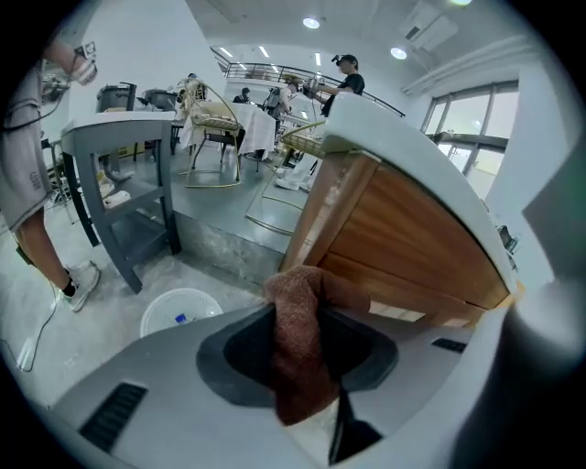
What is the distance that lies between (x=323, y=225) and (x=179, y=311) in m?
0.621

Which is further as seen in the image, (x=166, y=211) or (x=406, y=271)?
(x=166, y=211)

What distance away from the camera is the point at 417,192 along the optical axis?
68 mm

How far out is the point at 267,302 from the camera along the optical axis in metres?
0.090

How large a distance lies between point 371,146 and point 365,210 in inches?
1.51

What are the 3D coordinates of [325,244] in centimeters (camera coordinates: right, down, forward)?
(2.4, 0.6, 10.2)

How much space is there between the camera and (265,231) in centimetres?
70.3

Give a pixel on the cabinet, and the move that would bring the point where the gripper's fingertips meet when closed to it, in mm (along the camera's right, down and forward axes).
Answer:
[412,239], offset (82, -51, -24)

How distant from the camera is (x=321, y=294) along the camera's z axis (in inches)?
3.74

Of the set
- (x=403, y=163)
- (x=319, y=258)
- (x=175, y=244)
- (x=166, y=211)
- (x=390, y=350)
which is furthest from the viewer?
(x=175, y=244)

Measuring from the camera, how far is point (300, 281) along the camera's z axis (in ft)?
0.307

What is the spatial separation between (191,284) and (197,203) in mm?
461

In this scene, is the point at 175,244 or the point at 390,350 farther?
the point at 175,244

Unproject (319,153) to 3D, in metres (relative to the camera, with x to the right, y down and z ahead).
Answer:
(0.115, -0.375, 0.564)

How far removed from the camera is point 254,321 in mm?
67

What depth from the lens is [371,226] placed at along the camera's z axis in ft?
0.286

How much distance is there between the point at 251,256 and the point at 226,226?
194mm

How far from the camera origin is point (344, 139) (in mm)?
65
